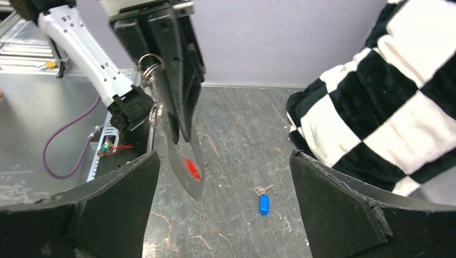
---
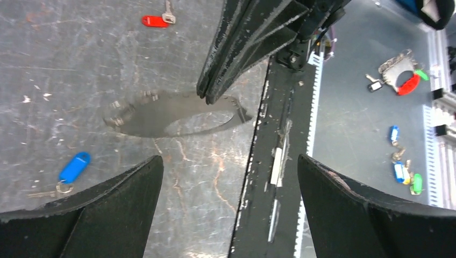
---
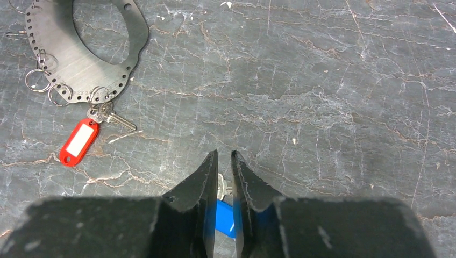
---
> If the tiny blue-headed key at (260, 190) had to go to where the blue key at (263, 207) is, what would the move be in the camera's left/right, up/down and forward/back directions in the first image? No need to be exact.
0 cm right / 3 cm down / 3 cm back
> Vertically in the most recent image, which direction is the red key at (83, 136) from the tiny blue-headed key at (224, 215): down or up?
up
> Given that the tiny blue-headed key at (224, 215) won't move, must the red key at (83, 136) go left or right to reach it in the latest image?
right
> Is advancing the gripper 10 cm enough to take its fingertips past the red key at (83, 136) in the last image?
yes
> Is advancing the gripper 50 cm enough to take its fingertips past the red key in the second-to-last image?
yes
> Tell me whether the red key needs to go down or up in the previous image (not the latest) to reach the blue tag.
down
